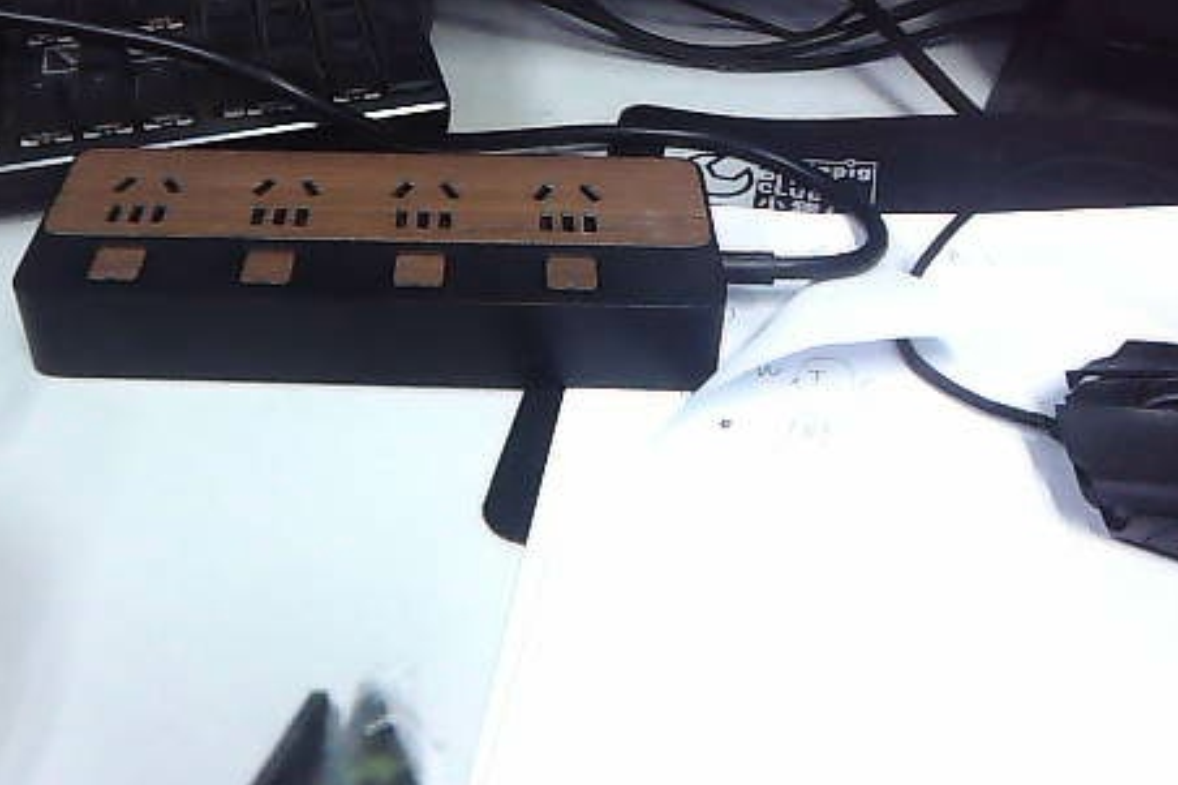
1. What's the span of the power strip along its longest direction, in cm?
19.3
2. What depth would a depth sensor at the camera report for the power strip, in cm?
32.6
